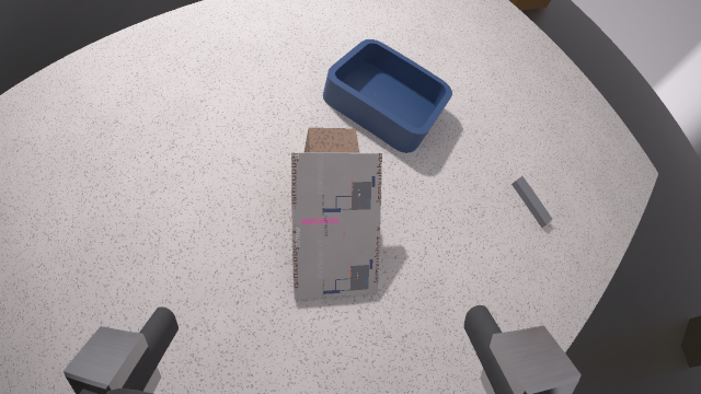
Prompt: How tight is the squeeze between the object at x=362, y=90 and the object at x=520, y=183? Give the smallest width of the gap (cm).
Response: 12.1 centimeters

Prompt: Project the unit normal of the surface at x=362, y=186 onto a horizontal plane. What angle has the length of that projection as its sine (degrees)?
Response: 33°

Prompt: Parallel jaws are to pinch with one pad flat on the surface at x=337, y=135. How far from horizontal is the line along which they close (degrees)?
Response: 90°

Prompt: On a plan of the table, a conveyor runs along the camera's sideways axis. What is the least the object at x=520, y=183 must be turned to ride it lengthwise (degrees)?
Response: 57°

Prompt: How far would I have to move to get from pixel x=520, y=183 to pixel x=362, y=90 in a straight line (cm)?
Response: 22.2 centimeters

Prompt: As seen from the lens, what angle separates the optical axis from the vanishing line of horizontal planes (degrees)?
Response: 62°

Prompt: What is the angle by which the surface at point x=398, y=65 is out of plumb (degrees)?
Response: 1°

